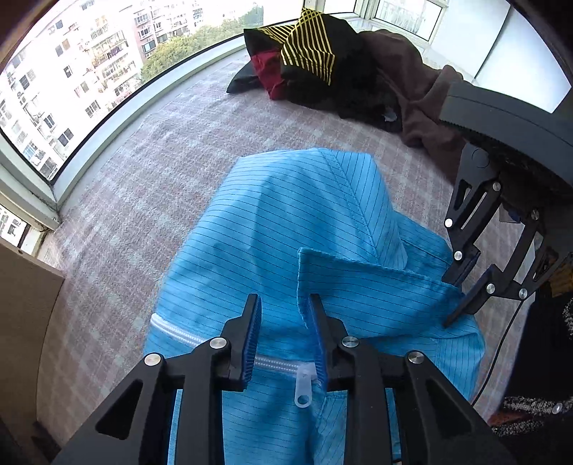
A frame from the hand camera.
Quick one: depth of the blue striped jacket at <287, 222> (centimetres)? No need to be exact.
15 centimetres
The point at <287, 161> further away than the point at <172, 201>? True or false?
False
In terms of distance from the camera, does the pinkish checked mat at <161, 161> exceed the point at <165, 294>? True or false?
True
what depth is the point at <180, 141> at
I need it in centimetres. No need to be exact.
23 centimetres
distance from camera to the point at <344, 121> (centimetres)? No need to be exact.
26 centimetres
